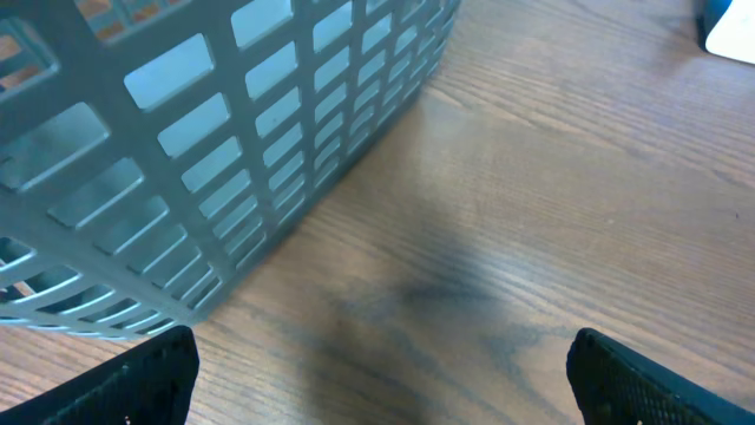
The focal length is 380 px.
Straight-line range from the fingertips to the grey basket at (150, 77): 34 centimeters.
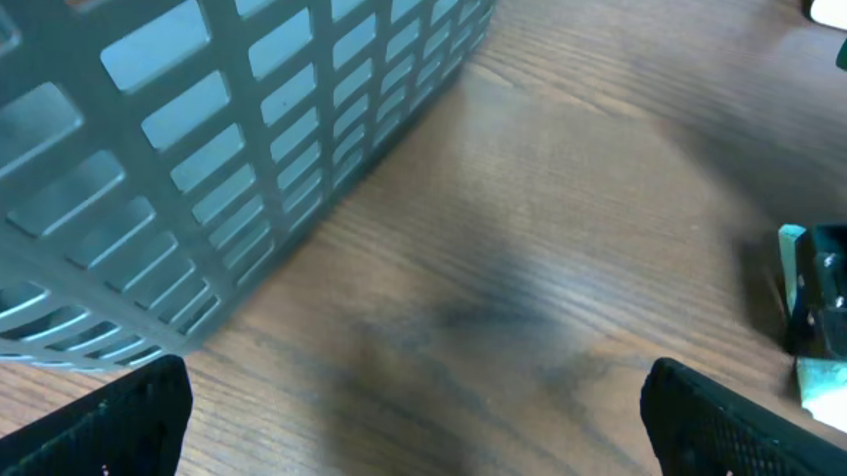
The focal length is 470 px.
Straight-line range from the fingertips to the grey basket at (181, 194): 10 centimeters.
